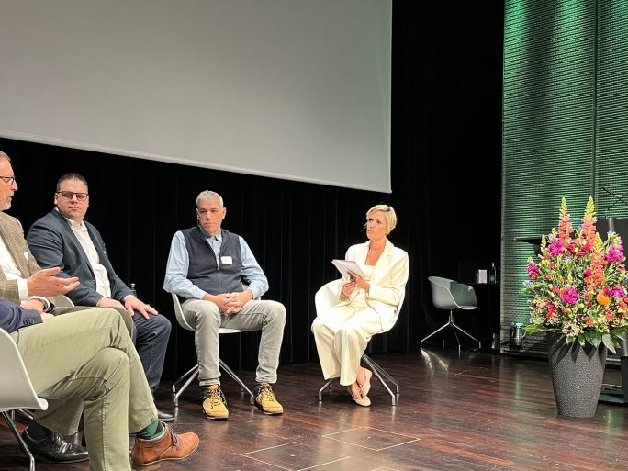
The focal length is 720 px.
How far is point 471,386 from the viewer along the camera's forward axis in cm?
519

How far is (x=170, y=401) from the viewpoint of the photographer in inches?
173

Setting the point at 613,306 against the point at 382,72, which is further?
the point at 382,72

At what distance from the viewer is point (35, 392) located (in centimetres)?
179

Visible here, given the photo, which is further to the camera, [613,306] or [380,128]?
[380,128]

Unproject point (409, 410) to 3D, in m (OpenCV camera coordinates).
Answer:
(0.57, 1.04, 4.28)

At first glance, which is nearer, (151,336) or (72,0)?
(151,336)

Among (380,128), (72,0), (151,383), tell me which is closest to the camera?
(151,383)

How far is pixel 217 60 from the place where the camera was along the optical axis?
5.37 metres

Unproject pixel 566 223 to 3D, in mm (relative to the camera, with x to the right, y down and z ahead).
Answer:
(1384, -62, 4079)

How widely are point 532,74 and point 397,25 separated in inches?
59.7

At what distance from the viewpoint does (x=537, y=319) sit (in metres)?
4.13

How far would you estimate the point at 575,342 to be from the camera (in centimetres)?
406

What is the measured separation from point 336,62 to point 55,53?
270 centimetres

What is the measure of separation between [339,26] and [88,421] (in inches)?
201

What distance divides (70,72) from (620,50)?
5.12m

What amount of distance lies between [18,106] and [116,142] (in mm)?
673

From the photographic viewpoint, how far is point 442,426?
12.6 ft

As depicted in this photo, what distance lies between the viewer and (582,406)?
408 cm

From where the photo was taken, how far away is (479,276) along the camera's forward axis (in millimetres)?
7729

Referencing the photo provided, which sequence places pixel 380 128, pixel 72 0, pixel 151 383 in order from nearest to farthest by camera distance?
1. pixel 151 383
2. pixel 72 0
3. pixel 380 128

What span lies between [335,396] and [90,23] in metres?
2.89

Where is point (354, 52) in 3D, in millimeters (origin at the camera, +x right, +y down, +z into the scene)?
(361, -1639, 6614)
